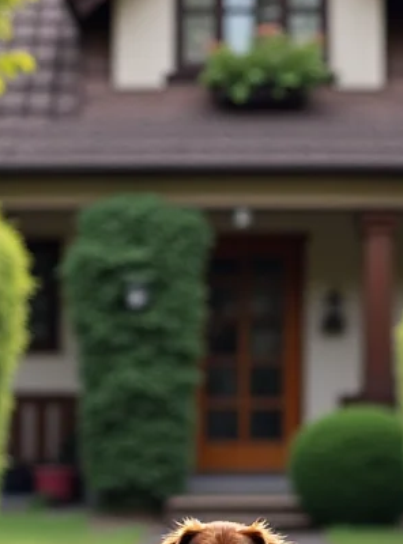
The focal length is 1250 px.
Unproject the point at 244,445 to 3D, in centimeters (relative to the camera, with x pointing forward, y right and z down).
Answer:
(1559, 54, 218)

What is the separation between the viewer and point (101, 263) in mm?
13875

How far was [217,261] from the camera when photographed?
1597 cm

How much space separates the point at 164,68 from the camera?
15687 millimetres

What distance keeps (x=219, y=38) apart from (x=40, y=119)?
2.47 metres

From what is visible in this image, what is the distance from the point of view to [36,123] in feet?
50.1

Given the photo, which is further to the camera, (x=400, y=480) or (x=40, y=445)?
(x=40, y=445)

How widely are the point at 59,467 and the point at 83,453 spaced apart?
0.91m

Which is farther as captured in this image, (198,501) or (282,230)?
(282,230)

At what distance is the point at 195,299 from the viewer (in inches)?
551

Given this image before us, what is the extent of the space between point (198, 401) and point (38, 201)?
317 cm

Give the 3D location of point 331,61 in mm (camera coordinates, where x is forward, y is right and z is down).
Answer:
(15641, 1624, -2623)

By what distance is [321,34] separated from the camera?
15.7 metres

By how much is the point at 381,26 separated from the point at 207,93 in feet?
7.71

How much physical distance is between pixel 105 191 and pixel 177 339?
2131mm

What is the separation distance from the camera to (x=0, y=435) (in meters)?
9.29

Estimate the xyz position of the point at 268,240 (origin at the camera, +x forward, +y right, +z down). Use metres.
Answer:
(15.95, 0.86, -0.41)

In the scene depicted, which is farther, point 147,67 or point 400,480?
point 147,67

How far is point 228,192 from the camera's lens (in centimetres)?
1465

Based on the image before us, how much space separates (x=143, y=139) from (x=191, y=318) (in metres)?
2.28

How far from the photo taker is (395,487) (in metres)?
12.5
